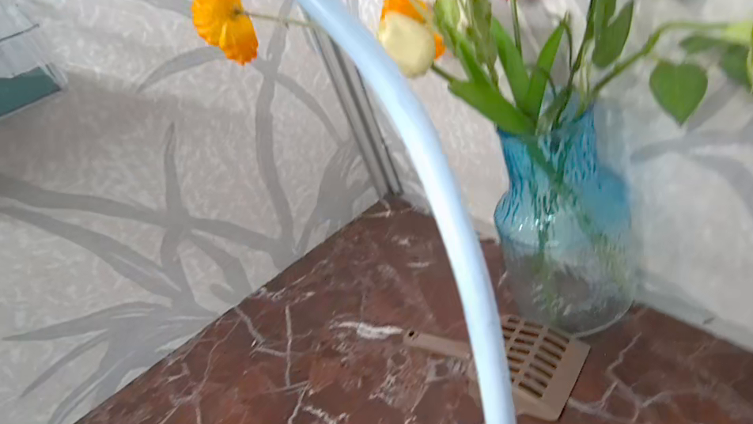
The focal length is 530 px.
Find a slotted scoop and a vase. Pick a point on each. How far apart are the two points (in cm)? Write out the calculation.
Slotted scoop: pixel (545, 355), depth ≈ 49.2 cm
Vase: pixel (565, 210), depth ≈ 46.0 cm
Offset in the image plane ≈ 12.2 cm
Depth offset = 49.2 − 46.0 = 3.2 cm
Distance = √(offset in the image plane² + depth offset²) = √(12.2² + 3.2²) = 12.6 cm
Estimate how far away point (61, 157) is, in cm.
60.1
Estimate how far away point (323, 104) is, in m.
0.773
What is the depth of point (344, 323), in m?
0.640
